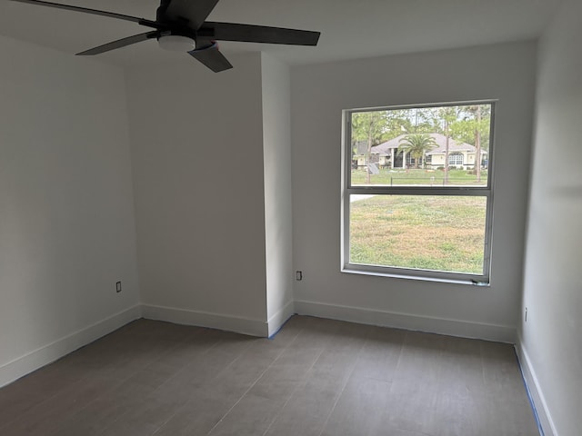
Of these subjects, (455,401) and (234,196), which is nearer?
(455,401)

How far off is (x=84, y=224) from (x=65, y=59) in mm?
1345

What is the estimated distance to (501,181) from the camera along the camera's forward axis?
10.4 ft

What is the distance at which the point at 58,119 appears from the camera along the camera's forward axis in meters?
3.12

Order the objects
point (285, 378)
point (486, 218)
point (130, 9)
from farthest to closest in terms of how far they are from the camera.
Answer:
1. point (486, 218)
2. point (285, 378)
3. point (130, 9)

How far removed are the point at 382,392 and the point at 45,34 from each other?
3362mm

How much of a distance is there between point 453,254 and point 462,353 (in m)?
0.86

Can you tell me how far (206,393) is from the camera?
266 cm

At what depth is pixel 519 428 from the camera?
2.27 metres

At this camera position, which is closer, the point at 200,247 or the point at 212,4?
the point at 212,4

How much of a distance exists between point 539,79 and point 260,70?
2.10 meters

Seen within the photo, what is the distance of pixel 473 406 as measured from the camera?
2.48 metres

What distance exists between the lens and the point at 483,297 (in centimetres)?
335

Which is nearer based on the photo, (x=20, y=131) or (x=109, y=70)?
(x=20, y=131)

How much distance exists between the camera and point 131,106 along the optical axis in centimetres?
373

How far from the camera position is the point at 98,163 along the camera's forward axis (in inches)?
137

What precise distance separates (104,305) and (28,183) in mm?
1271

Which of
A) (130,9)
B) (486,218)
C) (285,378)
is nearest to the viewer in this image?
(130,9)

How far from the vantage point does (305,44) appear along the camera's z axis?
190 centimetres

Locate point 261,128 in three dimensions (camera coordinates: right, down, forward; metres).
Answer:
(-0.25, -0.75, 3.30)

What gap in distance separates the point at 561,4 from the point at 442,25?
66 cm

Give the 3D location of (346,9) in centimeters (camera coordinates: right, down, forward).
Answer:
(33, -124, 233)

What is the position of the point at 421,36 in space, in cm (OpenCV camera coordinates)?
(95, -132, 286)
